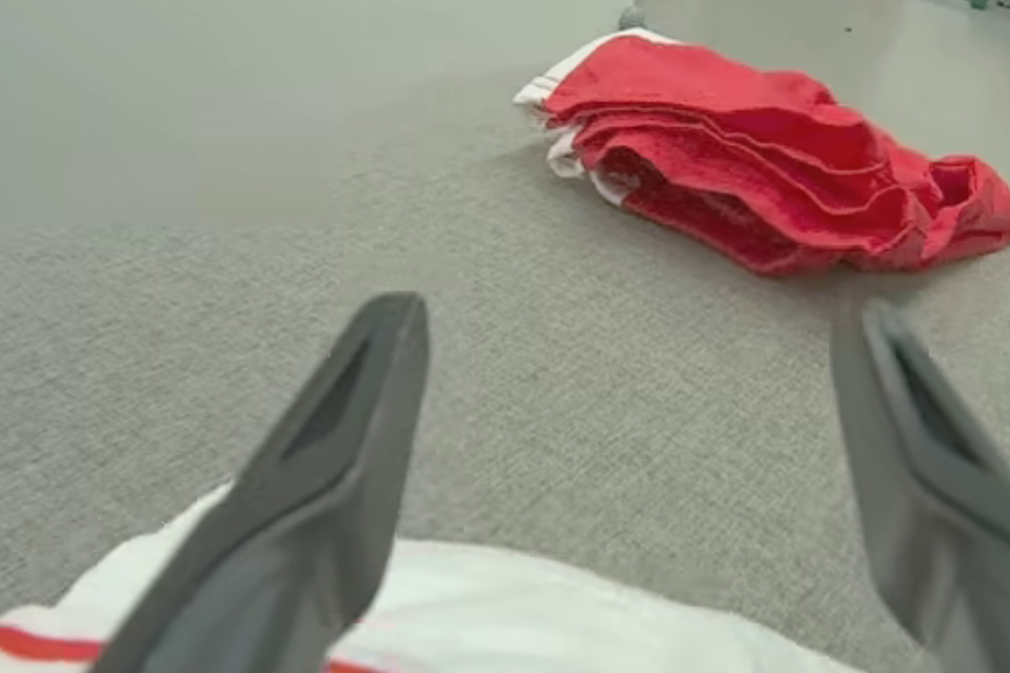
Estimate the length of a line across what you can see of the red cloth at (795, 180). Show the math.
Actual size: about 16.0 cm
Edges: (572, 71), (955, 259)
Size in the image = sqrt((955 - 572)^2 + (259 - 71)^2) = 427 px
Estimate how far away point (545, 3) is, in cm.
99.2
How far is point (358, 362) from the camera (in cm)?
9.4
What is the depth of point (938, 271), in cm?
39.2
